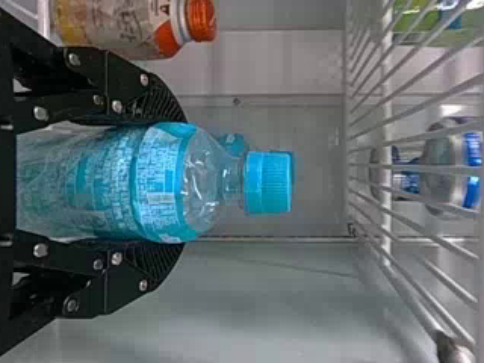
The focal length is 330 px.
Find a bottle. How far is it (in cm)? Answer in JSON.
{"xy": [138, 182], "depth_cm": 13.5}
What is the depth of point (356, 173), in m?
0.415
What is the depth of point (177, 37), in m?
0.285
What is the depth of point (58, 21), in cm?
27.1
